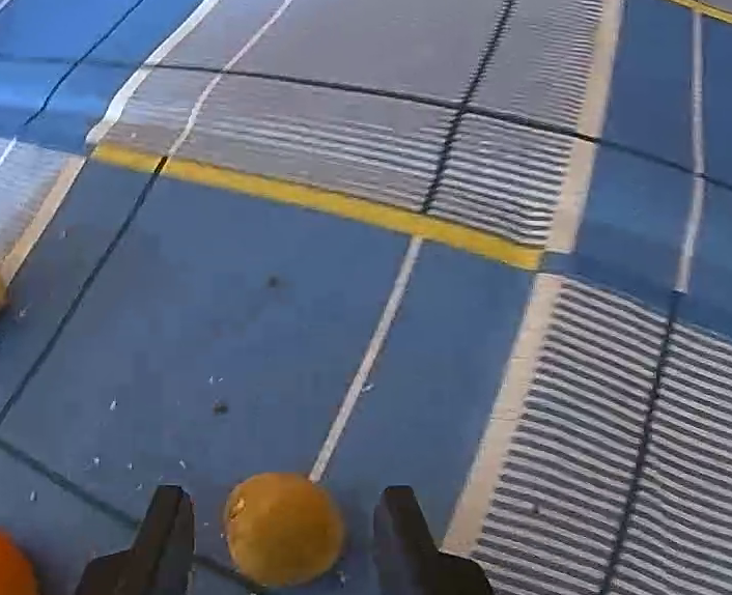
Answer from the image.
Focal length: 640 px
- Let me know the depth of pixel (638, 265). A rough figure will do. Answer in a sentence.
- From the lens, pixel (638, 265) is about 7in away.
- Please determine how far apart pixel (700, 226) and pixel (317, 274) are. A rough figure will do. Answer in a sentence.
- Measured in 3D, the distance from pixel (700, 226) to pixel (317, 274) is 5in.
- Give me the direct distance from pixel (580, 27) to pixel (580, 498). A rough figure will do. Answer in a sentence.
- Taking depth into account, pixel (580, 27) and pixel (580, 498) are 7in apart.
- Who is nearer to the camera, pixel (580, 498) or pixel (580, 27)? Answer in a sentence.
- In the comparison between pixel (580, 498) and pixel (580, 27), the closer to the camera is pixel (580, 498).
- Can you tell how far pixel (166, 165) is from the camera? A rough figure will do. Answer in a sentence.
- Pixel (166, 165) lies at roughly 8in from the camera.
